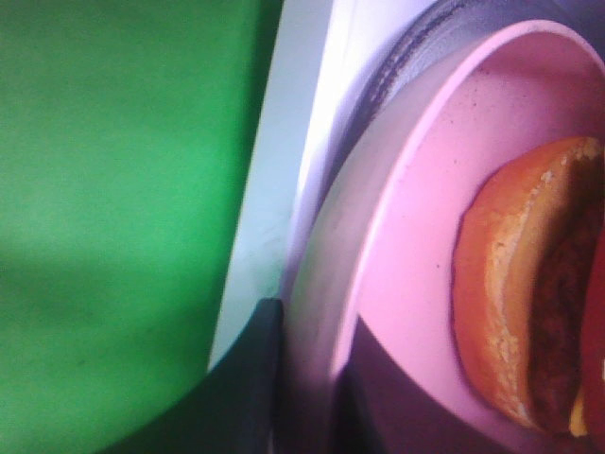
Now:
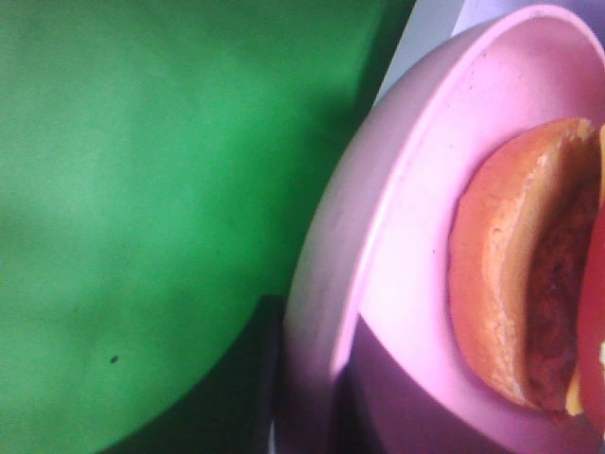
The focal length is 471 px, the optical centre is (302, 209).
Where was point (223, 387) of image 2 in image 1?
on the gripper
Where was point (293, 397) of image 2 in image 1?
on the gripper
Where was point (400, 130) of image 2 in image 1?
moved
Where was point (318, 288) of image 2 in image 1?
moved
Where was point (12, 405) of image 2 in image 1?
out of view
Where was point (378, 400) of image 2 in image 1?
on the gripper
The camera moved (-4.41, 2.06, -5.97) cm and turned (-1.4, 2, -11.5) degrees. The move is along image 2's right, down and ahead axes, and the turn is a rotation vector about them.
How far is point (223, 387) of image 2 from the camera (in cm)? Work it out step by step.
Match in image 1: it moves with the camera, so can't triangulate
Depth: about 7.7 cm
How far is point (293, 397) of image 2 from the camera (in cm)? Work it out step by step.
Match in image 1: it moves with the camera, so can't triangulate
Depth: about 9.1 cm
